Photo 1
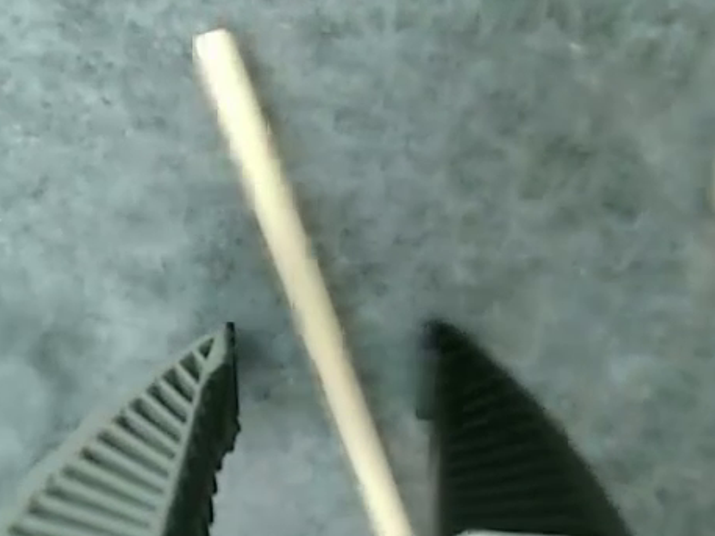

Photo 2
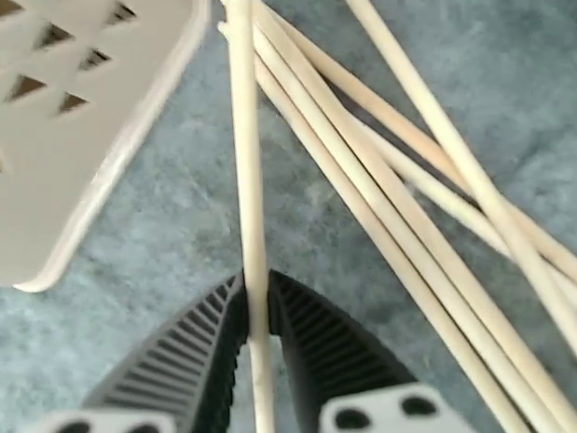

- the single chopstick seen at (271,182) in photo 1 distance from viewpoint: 11 cm.
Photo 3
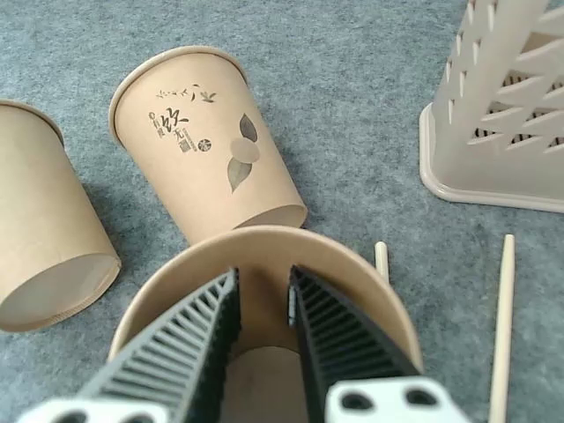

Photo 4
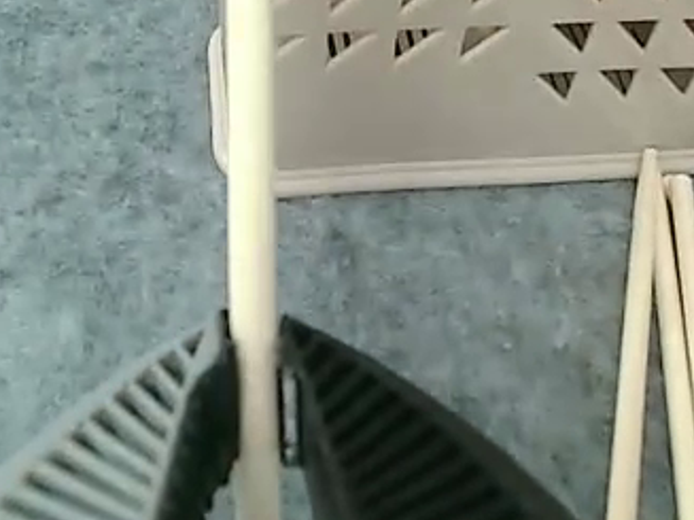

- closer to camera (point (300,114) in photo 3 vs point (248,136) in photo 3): Point (248,136) in photo 3.
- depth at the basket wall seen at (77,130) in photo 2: 14 cm.
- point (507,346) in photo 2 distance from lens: 12 cm.
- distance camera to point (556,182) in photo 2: 12 cm.
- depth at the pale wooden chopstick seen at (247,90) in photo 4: 12 cm.
